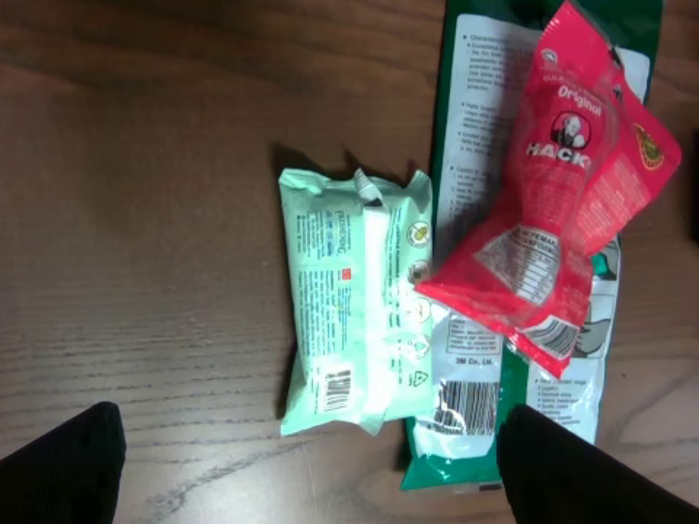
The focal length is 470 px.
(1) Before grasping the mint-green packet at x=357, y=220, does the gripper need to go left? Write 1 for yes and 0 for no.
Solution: 0
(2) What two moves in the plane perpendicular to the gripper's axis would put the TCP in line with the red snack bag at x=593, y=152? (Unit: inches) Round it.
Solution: It's 5 inches right and 1 inch up in the gripper's frame.
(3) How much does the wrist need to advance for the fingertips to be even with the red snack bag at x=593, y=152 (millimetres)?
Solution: It's 141 millimetres.
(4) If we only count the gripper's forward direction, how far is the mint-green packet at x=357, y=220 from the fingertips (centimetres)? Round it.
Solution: 14 centimetres more.
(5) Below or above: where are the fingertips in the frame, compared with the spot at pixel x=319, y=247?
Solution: In the frame, the fingertips are below the spot at pixel x=319, y=247.
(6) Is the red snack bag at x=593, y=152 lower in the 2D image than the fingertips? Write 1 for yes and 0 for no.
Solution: 0.
